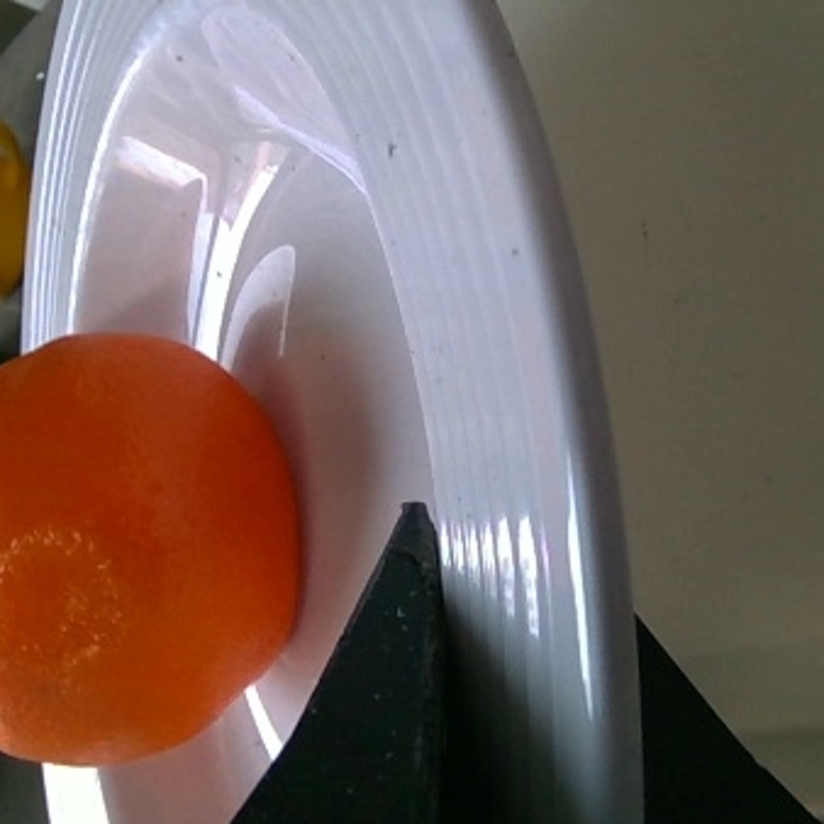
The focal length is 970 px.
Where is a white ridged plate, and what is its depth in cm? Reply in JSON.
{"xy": [293, 166], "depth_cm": 16.0}
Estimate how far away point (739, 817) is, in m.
0.061
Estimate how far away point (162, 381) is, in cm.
15.5
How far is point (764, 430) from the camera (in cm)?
16.5
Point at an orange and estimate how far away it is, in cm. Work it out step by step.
Pixel: (115, 557)
Edges: (113, 335), (113, 761)
Apparent size = 761 - 335 = 426 px
Physical size: about 6.6 cm
Distance = focal length * physical size / apparent size = 970 * 6.6 / 426 = 15.0 cm
